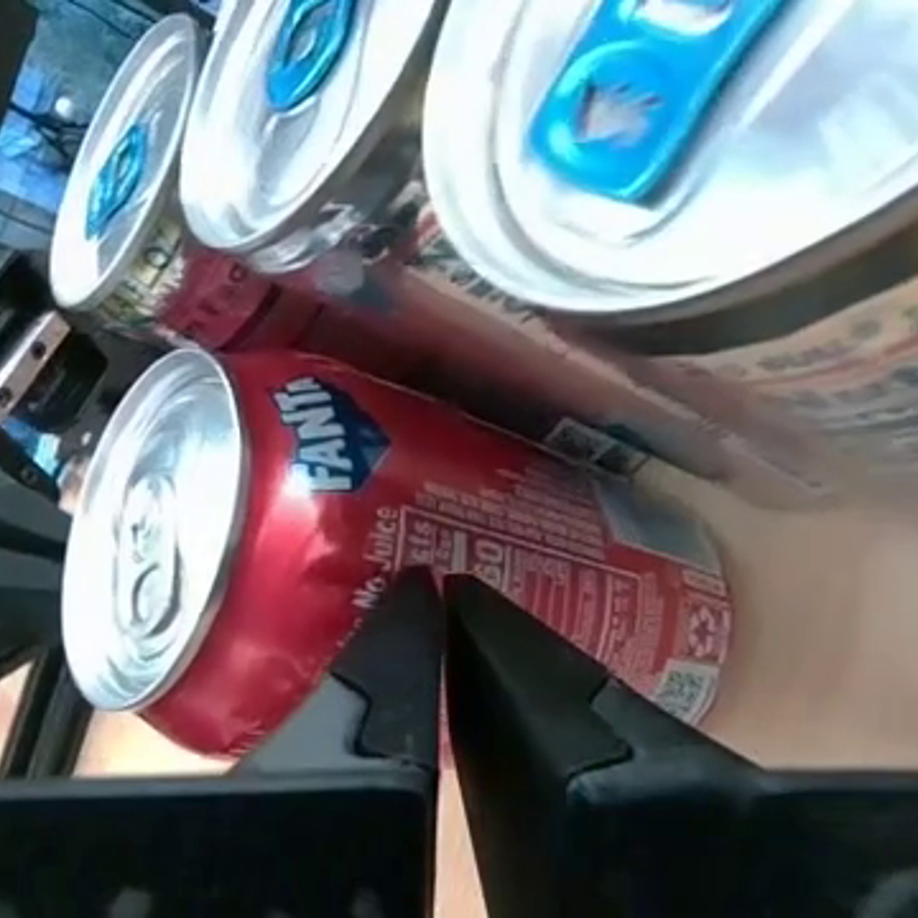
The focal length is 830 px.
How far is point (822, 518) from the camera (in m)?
0.168
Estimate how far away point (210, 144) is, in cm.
10.8
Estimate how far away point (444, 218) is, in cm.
6.8
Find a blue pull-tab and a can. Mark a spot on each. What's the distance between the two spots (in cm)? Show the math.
Blue pull-tab: at (659, 52), depth ≈ 5.5 cm
Can: at (286, 480), depth ≈ 11.1 cm
Offset across the image ≈ 4.3 cm
Depth offset = 11.1 − 5.5 = 5.6 cm
Distance = √(offset across the image² + depth offset²) = √(4.3² + 5.6²) = 7.1 cm
